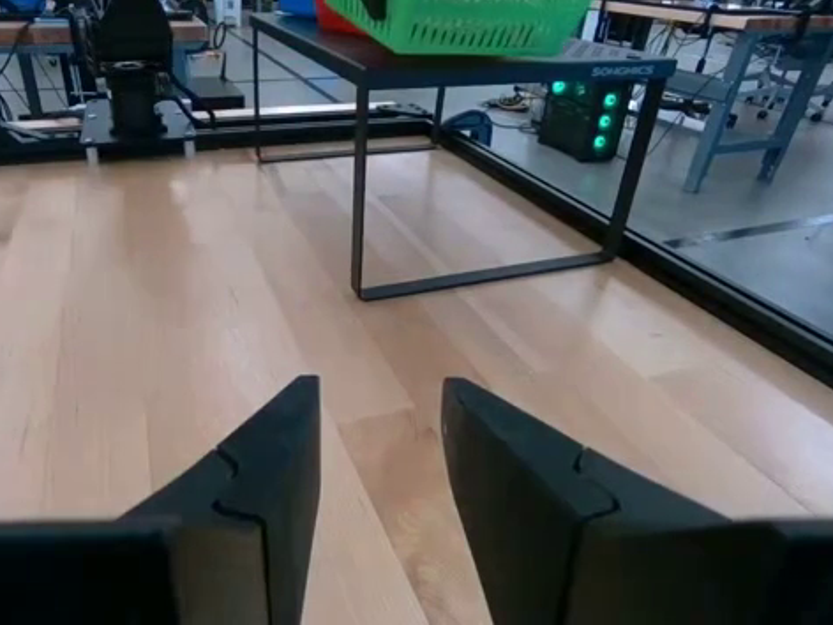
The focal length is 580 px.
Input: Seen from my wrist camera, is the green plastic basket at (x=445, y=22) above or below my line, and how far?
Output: 3.6 in up
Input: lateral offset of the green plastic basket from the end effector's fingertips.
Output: 2.0 in right
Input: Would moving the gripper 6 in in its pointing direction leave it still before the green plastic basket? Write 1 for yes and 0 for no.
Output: 1
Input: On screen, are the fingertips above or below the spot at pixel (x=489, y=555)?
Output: above
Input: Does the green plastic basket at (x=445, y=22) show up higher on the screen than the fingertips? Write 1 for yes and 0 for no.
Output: 1
